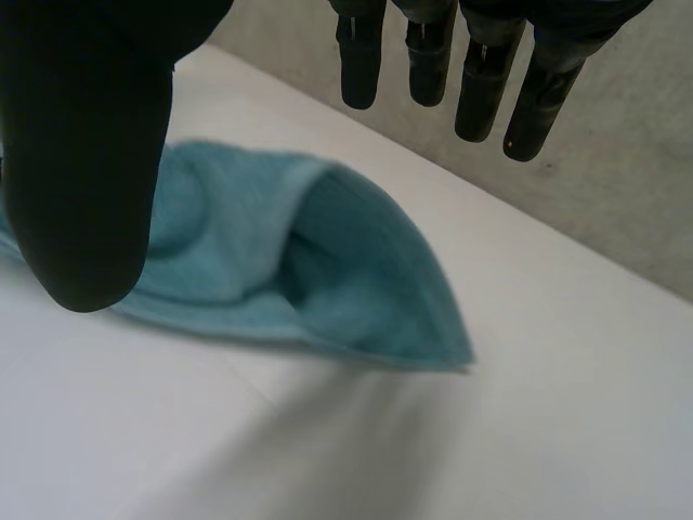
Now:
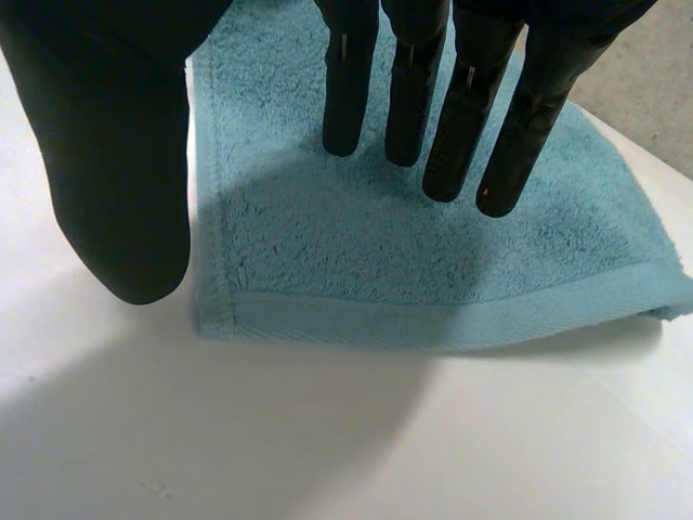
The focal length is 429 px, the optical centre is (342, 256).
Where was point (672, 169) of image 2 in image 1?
[676, 297]
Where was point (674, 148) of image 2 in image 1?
[672, 277]
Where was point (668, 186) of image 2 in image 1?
[673, 323]
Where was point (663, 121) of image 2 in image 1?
[656, 253]
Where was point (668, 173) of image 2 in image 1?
[672, 304]
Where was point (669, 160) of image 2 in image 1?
[671, 288]
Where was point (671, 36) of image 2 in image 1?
[646, 180]
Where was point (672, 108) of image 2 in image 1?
[663, 241]
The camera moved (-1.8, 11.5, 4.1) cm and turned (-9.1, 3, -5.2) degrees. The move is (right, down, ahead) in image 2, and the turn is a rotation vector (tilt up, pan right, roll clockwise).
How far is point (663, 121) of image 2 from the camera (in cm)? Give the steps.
Match in image 1: (656, 253)
Lens distortion: small
Corrected for the turn = (656, 253) rotated by (9.1, -3, 5.2) degrees = (627, 213)
Shift in y = 213 − 121 = 92 px
Pixels from centre = 213 − 256 = -43 px
Depth = (focal length × move down − pixels from centre × move ahead) ÷ shift = (429 × 11.5 − (-43) × 4.1) ÷ 92 = (4933.5 − (-176.3)) ÷ 92 = 5109.8 ÷ 92 = 55.5 cm
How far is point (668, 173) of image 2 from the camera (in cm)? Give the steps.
Match in image 1: (672, 304)
Lens distortion: small
Corrected for the turn = (672, 304) rotated by (9.1, -3, 5.2) degrees = (632, 263)
Shift in y = 263 − 173 = 90 px
Pixels from centre = 263 − 256 = 7 px
Depth = (focal length × move down − pixels from centre × move ahead) ÷ shift = (429 × 11.5 − 7 × 4.1) ÷ 90 = (4933.5 − 28.7) ÷ 90 = 4904.8 ÷ 90 = 54.5 cm
